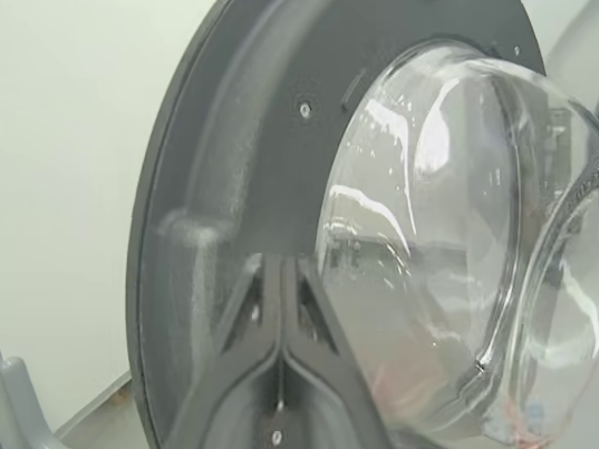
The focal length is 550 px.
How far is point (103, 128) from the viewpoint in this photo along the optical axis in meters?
0.922

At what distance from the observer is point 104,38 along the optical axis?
892mm

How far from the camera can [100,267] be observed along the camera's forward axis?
95.2 cm

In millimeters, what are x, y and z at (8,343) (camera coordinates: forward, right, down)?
(809, -435, 179)

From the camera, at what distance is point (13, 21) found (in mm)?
767

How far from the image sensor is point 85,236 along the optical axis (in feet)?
3.008

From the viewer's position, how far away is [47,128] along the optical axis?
0.837 meters

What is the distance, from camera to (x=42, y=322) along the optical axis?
0.862 m

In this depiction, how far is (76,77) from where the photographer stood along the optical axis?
33.98 inches

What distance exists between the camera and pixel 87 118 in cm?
89.3

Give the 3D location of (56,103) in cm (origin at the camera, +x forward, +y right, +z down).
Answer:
(84.4, -38.1, -19.2)
